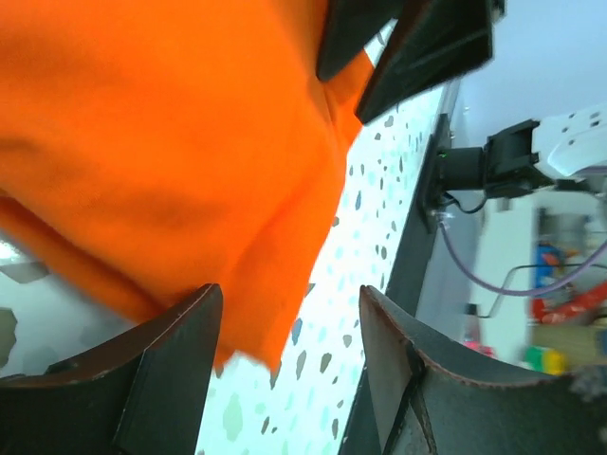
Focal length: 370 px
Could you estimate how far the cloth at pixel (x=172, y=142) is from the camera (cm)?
Around 13.8 cm.

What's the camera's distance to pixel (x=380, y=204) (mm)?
It's 382 mm away.

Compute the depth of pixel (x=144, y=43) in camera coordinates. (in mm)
It's roughly 126 mm from the lens.

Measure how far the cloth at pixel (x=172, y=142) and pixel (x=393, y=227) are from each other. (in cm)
Estimated: 31.6 cm.

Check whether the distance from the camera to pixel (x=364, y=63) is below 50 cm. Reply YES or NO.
YES

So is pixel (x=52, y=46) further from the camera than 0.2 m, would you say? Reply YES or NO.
NO

